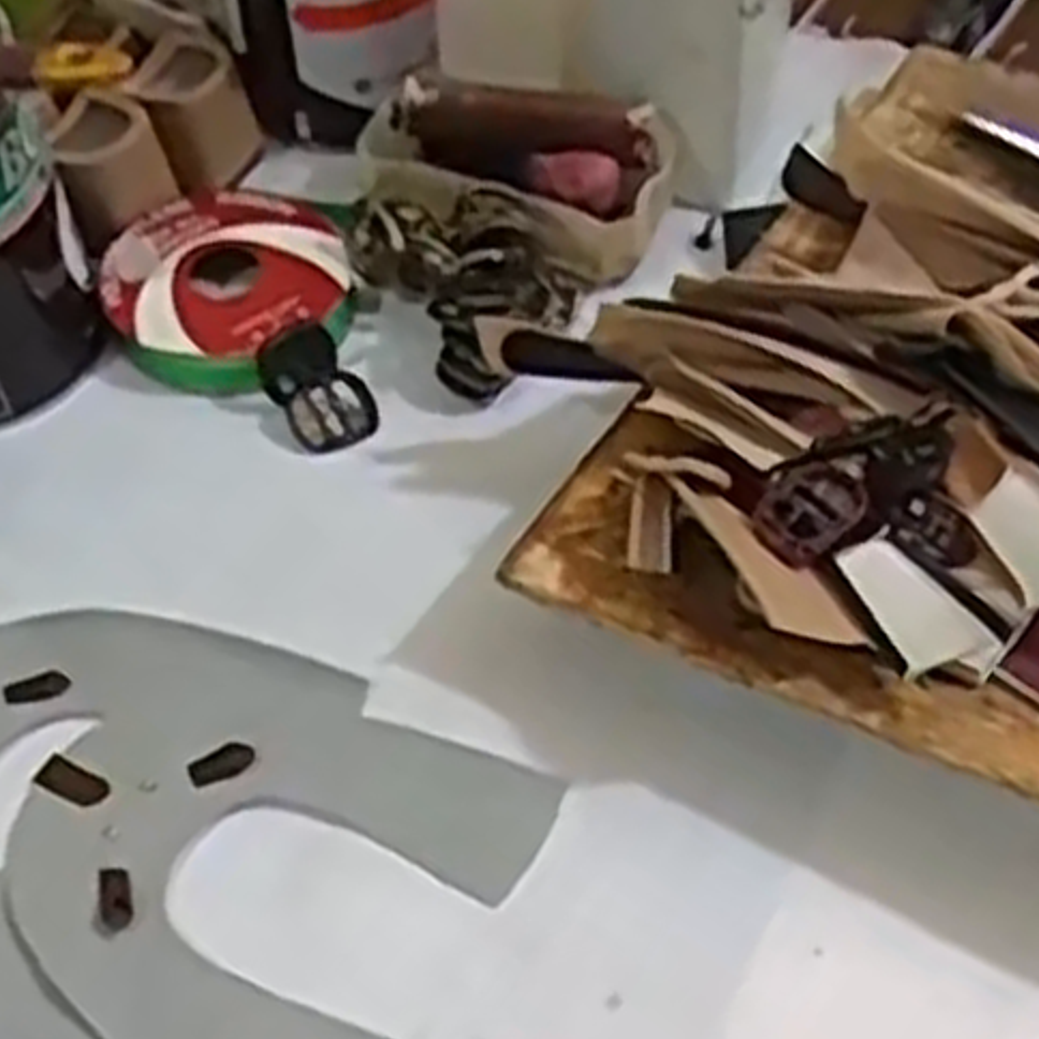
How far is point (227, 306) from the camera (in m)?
0.643
